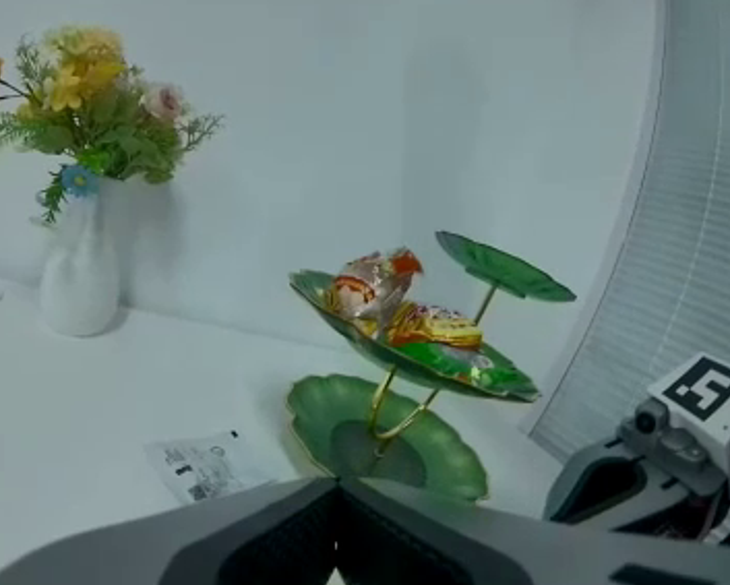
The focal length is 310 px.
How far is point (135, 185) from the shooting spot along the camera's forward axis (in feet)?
1.360

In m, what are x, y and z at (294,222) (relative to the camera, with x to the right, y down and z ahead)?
(-0.126, -0.130, 0.559)

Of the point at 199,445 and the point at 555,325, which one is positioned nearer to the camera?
the point at 199,445

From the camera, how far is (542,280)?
282mm

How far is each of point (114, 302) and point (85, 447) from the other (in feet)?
0.767

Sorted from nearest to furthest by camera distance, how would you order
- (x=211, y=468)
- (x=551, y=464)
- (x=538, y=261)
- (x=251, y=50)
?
(x=211, y=468), (x=251, y=50), (x=551, y=464), (x=538, y=261)

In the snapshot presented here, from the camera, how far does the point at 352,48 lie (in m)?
0.494

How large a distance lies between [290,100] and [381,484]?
0.572 m

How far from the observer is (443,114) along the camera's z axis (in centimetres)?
56.5

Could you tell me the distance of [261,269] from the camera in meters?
0.555

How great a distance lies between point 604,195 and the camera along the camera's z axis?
63.6 centimetres

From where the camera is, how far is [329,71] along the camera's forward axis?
495mm

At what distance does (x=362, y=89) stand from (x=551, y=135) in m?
0.388

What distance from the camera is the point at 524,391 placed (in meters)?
0.189

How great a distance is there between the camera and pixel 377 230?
64.1 cm

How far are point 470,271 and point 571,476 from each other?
231 mm

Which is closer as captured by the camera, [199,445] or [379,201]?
[199,445]

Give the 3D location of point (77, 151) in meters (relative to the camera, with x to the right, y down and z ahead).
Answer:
(-0.300, -0.162, 0.246)

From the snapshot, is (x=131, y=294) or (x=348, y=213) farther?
(x=348, y=213)

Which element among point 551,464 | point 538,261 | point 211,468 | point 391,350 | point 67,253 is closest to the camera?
point 391,350

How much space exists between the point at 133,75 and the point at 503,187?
0.659m

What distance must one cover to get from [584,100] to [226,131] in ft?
2.378

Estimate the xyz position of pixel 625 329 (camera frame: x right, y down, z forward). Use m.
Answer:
(0.549, 0.063, 0.560)
